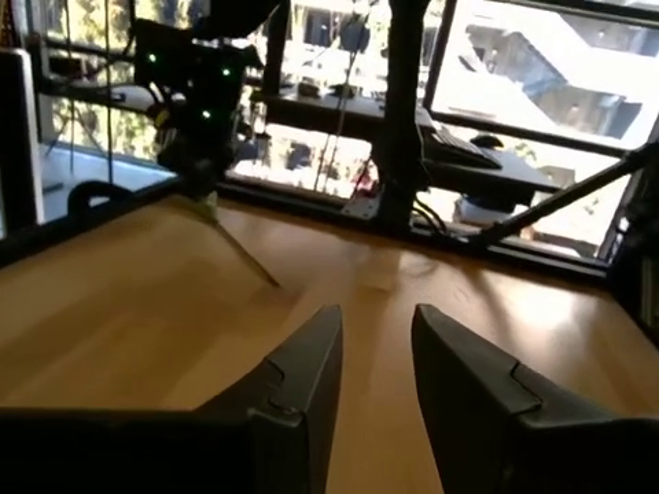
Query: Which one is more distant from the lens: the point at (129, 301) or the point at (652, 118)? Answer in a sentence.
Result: Between the point at (129, 301) and the point at (652, 118), the object deeper in the scene is the point at (652, 118).
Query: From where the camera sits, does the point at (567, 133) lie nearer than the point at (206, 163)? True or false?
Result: false
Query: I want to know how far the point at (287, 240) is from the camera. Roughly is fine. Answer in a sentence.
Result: The camera depth at the point at (287, 240) is 641 millimetres.
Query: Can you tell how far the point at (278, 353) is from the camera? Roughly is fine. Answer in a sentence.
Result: The camera is separated from the point at (278, 353) by 78 millimetres.
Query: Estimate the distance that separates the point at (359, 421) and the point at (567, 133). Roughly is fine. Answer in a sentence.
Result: The actual distance between the point at (359, 421) and the point at (567, 133) is close to 3318 millimetres.
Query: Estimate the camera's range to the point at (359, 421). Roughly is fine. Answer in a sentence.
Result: The camera sees the point at (359, 421) at a depth of 335 millimetres.
